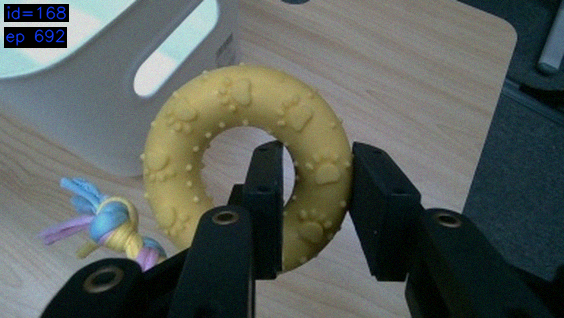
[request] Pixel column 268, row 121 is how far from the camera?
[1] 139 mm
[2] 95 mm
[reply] 2
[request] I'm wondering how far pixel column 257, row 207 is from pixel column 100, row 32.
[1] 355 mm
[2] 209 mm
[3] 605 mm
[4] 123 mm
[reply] 4
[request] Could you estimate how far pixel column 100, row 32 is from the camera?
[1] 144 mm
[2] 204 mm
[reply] 1
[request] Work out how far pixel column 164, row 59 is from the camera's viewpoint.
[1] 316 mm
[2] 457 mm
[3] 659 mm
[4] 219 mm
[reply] 1
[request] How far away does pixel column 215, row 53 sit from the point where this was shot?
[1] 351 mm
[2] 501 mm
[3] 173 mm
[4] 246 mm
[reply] 4
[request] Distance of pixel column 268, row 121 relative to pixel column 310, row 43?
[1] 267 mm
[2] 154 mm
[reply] 1
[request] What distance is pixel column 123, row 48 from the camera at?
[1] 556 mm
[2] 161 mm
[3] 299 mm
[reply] 2
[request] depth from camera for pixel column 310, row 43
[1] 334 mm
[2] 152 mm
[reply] 1
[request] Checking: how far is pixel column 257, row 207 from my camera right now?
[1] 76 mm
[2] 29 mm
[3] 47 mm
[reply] 1
